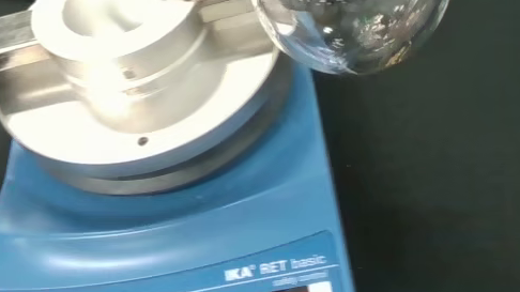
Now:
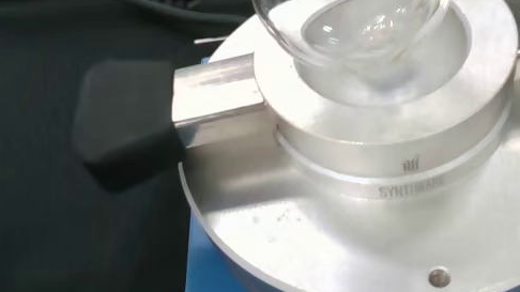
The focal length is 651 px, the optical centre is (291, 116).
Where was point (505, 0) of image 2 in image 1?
out of view
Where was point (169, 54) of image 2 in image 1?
hidden
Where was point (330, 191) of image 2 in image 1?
[87, 96]
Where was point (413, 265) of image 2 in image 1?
[131, 135]
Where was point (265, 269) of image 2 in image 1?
[40, 145]
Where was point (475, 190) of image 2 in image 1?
[178, 90]
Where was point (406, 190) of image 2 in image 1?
[133, 92]
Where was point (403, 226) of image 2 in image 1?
[130, 114]
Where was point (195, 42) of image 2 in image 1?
hidden
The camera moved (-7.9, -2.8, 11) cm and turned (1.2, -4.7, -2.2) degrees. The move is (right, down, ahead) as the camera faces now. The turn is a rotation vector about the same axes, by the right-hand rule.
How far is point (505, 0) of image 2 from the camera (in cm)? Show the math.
In image 1: out of view, so can't triangulate
Depth by eye ≈ 20.0 cm
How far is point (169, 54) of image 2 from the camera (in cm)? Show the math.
In image 1: hidden, so can't triangulate
Depth by eye ≈ 38.7 cm
